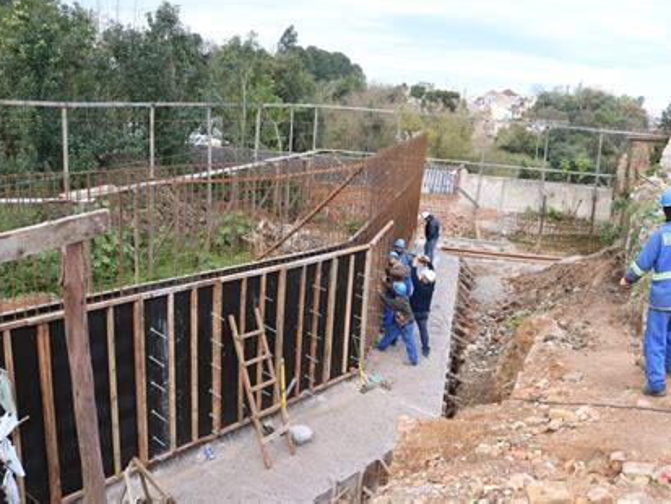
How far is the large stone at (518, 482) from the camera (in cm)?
484.0
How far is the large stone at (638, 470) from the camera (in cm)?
475.0
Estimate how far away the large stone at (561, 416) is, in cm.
603.1
